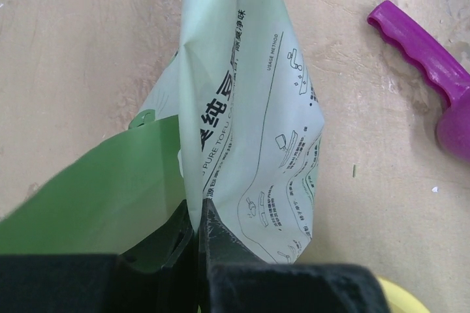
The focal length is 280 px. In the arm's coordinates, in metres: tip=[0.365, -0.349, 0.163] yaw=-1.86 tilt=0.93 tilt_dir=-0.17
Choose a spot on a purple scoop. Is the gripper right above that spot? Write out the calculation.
Purple scoop: pixel (462, 123)
Where the gripper would land: (227, 195)
Error right in the image ≈ 0.202 m
Error up in the image ≈ 0.062 m
Image right, in the arm's axes = (cos(yaw), sin(yaw)) = (cos(-1.86), sin(-1.86)) = (-0.285, -0.958)
Image up, in the arm's axes = (-sin(yaw), cos(yaw)) = (0.958, -0.285)
Move = error right × image right + error up × image up = 0.202 × (-0.285, -0.958) + 0.062 × (0.958, -0.285) = (0.002, -0.211) m
New position = tip + move = (0.365, -0.349) + (0.002, -0.211) = (0.367, -0.560) m
Distance to move = √(0.002² + (-0.211)²) = 0.211 m
Lined up (within 0.02 m)? 0.211 ≥ 0.02, so no
